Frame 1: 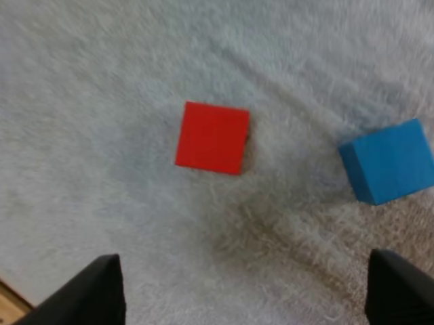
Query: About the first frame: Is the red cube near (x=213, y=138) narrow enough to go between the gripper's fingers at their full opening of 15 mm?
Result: no
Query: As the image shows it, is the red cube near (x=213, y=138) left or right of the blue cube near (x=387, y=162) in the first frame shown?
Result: left
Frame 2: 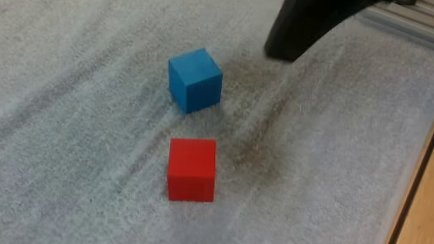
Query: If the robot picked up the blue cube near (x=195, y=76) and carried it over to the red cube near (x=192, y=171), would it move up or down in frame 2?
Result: down
